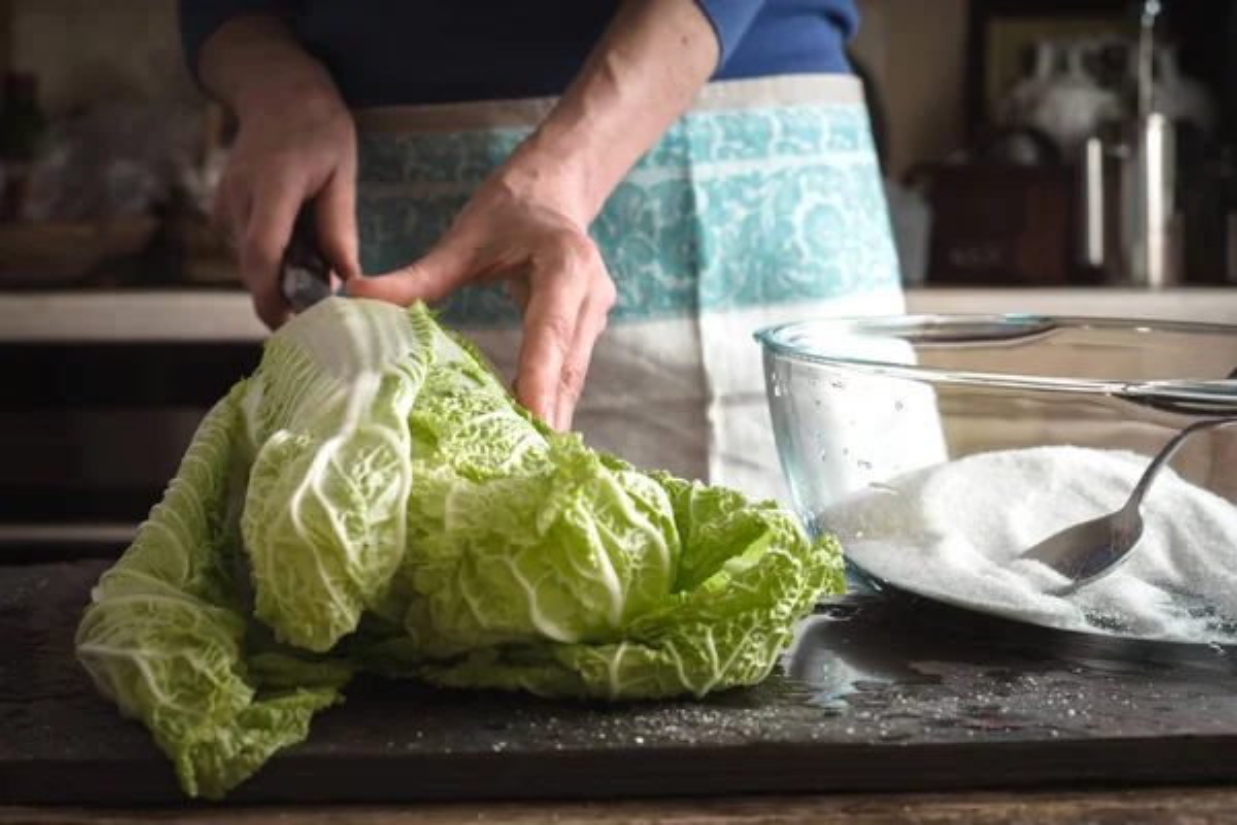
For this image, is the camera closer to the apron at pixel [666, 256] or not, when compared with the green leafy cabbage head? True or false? false
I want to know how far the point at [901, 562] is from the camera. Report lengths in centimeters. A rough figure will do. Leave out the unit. 115
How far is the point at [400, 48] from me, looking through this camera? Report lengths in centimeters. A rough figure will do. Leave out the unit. 155
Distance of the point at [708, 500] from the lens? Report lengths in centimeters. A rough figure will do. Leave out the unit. 107
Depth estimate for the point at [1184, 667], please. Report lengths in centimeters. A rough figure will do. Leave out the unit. 110
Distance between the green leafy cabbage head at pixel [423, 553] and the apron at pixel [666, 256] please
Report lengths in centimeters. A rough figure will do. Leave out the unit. 58
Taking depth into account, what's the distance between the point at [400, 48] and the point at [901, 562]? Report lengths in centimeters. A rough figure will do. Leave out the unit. 57
